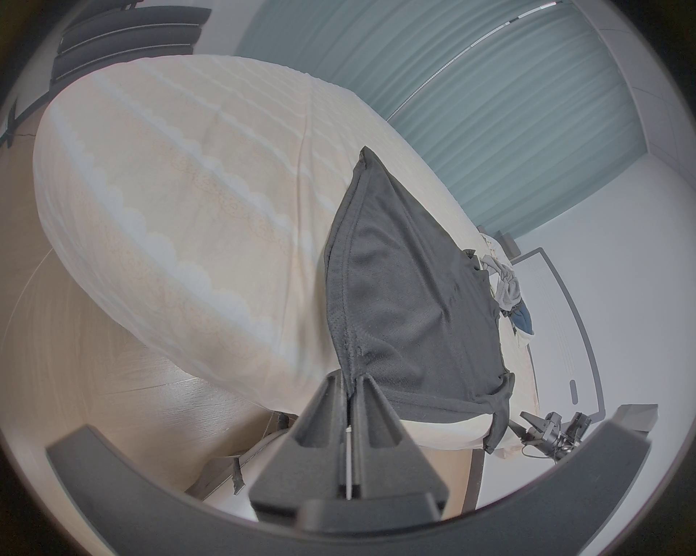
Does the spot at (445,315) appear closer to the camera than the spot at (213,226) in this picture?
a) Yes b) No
b
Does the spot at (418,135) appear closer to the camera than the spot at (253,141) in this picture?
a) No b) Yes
a
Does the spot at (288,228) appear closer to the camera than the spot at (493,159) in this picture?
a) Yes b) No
a
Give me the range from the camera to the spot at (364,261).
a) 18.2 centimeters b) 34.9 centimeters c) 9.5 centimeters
a
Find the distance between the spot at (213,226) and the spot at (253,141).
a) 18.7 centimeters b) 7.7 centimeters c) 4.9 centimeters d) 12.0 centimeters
d
